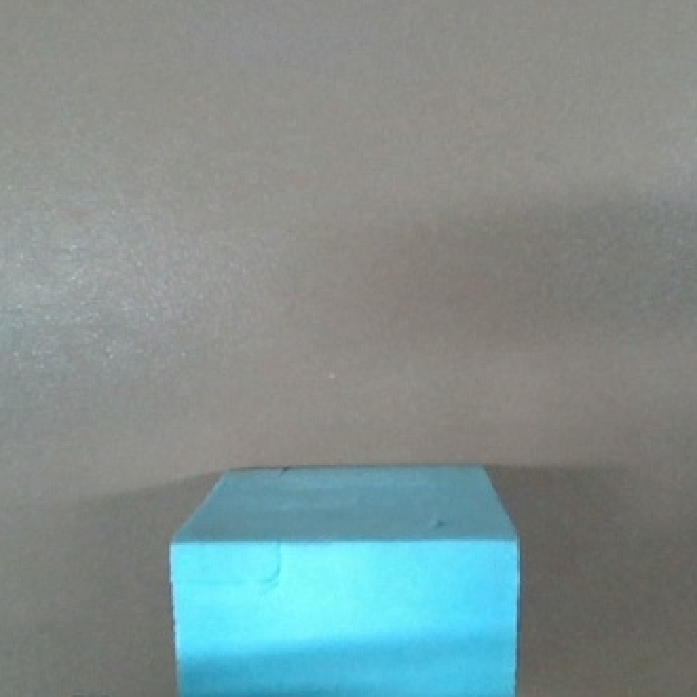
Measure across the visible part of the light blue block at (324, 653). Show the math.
Real span ≈ 6.0 cm
Edges: (175, 656), (515, 651)
Span in pixels = √((515 - 175)² + (656 - 651)²) = 340 px
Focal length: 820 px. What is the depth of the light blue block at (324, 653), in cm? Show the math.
Distance = focal length · real span / span in pixels = 820 · 6.0 / 340 = 14.5 cm
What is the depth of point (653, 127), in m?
0.185
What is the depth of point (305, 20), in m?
0.180
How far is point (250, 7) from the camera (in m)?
0.180
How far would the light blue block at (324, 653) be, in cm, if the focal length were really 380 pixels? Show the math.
Distance = focal length · real span / span in pixels = 380 · 6.0 / 340 = 6.7 cm
